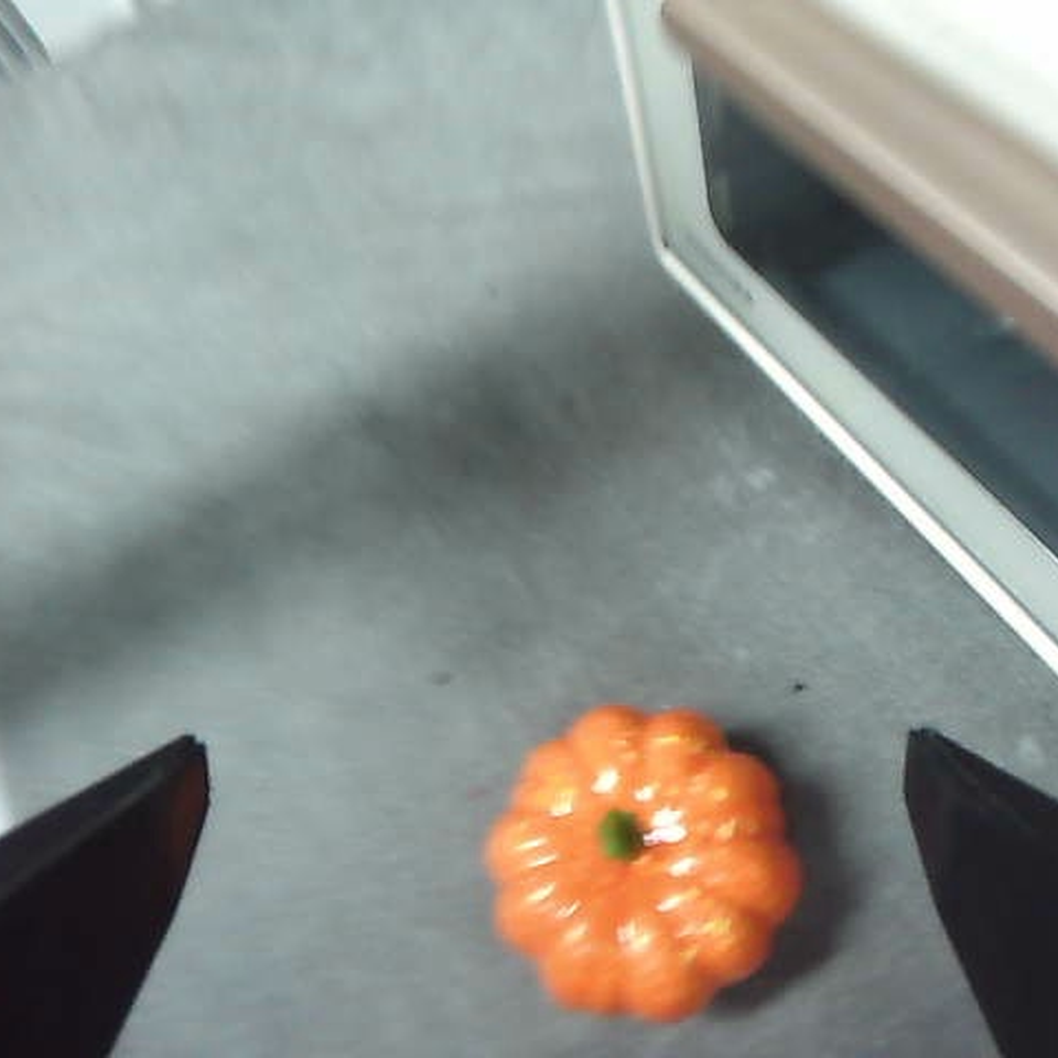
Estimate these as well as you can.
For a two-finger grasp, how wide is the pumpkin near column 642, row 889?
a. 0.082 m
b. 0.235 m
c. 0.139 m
a
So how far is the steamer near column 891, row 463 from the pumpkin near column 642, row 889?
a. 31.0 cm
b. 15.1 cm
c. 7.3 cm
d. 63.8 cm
b
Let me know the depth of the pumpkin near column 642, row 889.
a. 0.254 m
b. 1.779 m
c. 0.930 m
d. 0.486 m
a
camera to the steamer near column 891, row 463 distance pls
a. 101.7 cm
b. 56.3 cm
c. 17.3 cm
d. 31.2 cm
d
